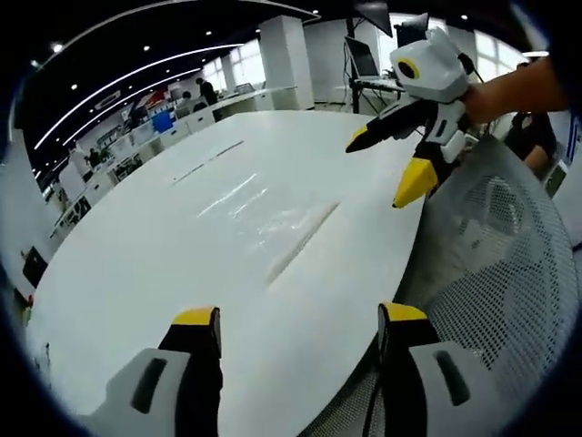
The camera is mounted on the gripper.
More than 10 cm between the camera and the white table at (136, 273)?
Yes
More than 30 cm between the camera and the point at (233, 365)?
No
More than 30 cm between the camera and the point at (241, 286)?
No
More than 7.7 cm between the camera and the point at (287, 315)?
Yes
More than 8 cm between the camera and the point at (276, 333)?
Yes
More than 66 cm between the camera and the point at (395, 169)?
No
